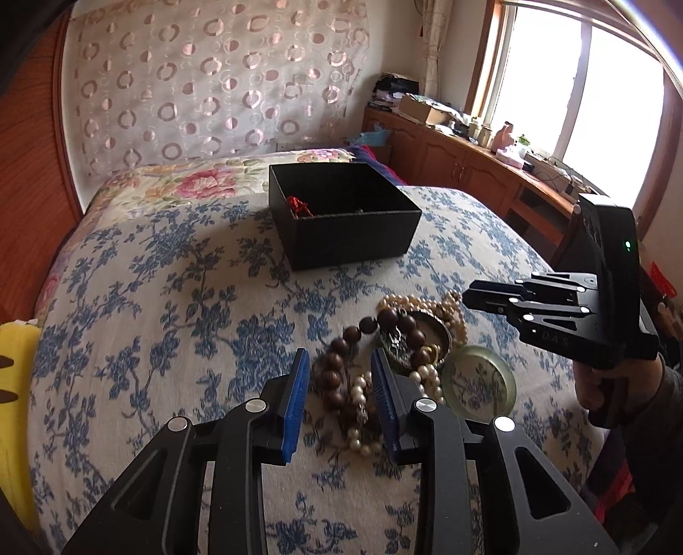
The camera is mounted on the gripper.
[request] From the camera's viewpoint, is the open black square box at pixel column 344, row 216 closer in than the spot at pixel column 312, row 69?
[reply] yes
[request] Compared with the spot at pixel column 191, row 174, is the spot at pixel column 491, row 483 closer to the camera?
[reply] yes
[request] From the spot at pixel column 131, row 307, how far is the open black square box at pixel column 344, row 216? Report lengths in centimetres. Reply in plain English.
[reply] ~20.7 centimeters
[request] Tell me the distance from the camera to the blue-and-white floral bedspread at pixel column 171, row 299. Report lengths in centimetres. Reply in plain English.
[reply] Close to 19.3 centimeters.
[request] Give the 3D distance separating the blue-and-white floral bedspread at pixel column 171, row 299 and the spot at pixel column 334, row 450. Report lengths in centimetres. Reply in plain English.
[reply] Just about 17.7 centimeters.
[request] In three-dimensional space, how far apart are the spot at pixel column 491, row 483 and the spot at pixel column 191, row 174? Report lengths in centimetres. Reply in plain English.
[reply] Close to 133.7 centimeters.
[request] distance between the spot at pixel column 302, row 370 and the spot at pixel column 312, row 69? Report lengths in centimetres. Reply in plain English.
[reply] About 218.4 centimeters apart.
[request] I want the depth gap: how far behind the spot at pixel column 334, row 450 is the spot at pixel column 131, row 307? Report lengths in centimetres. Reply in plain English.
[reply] by 4.0 centimeters
